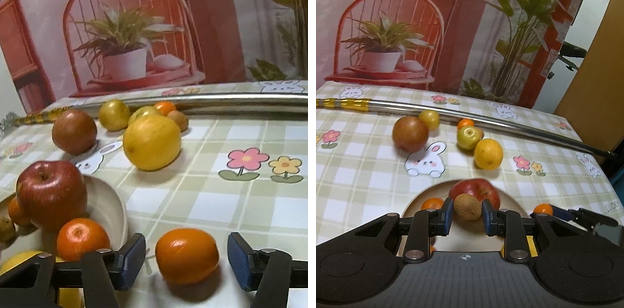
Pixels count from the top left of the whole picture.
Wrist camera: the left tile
Q1. the glossy orange mandarin seen at (187, 260) how wide
Roughly is fine. Use a full sentence.
A1. In reality, the glossy orange mandarin seen at (187, 260) is 33 mm wide.

Q2. Looking at this photo, what's the depth of the glossy orange mandarin seen at (187, 260)? Roughly is fine. Use a full sentence.
A2. The camera depth at the glossy orange mandarin seen at (187, 260) is 131 mm.

